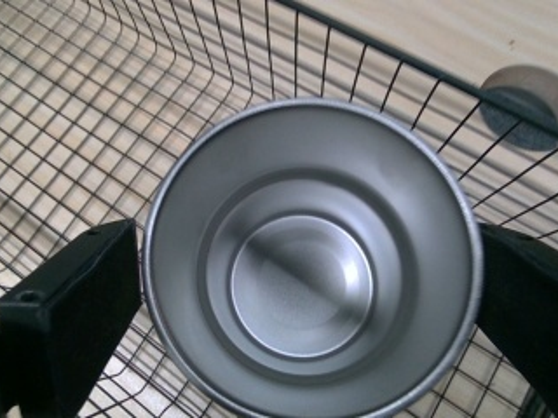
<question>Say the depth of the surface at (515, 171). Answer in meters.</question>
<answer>Approximately 0.181 meters</answer>
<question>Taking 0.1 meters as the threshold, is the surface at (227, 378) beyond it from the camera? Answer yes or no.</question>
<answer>No</answer>
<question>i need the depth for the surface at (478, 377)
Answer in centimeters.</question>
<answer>Approximately 15.6 centimeters</answer>
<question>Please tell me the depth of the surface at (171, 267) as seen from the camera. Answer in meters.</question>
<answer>Approximately 0.085 meters</answer>
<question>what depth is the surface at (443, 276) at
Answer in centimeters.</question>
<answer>Approximately 8.7 centimeters</answer>
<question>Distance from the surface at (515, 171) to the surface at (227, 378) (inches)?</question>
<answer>Approximately 6.5 inches</answer>
